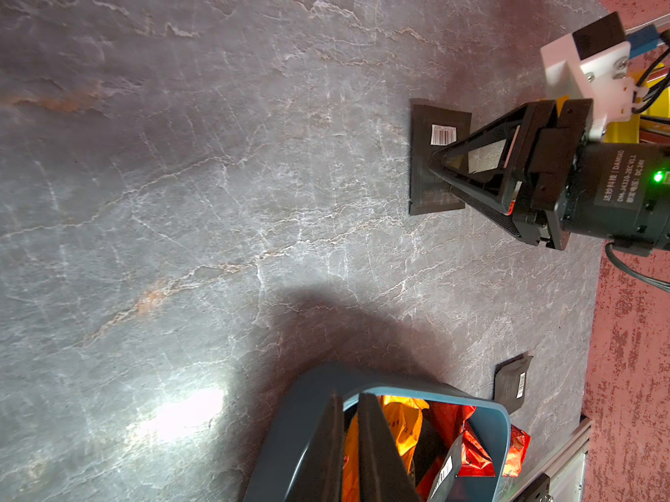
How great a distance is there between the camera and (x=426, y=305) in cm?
28.7

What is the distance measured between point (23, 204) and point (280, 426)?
0.598 ft

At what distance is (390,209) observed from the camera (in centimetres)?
24.8

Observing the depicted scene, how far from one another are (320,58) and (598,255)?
61.2 centimetres

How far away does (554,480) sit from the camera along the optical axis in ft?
1.692

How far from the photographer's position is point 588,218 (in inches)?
6.75

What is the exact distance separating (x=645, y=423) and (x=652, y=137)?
60.6cm

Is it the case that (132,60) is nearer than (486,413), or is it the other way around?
(132,60)

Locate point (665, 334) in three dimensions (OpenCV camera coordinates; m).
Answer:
(0.615, 0.144, 0.487)

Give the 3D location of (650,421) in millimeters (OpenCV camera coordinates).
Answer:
(611, 309, 510)

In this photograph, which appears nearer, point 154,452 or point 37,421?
point 37,421

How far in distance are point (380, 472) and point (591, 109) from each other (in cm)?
21.5

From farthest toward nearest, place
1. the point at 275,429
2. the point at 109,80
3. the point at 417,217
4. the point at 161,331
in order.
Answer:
the point at 417,217, the point at 275,429, the point at 161,331, the point at 109,80

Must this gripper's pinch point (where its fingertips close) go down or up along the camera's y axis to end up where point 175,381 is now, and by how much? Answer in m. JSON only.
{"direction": "down", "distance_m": 0.026}

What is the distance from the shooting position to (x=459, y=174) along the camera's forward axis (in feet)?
0.724

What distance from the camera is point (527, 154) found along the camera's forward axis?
174mm

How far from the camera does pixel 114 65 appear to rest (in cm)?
15.0

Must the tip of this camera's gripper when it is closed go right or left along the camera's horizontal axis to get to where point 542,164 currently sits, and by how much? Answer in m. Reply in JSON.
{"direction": "right", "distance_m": 0.124}

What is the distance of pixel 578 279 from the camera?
0.474m

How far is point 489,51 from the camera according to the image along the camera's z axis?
0.289 metres

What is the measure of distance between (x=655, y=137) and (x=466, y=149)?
0.162 meters

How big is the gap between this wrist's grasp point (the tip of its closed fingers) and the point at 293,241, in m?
0.131

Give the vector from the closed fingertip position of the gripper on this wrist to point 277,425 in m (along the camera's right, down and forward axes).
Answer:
(-0.046, 0.066, 0.107)

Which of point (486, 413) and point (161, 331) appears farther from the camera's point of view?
point (486, 413)

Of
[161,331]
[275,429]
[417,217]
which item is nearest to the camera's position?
[161,331]

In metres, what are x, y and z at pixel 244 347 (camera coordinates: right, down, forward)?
(-0.062, 0.062, 0.199)

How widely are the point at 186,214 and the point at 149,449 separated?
0.136m
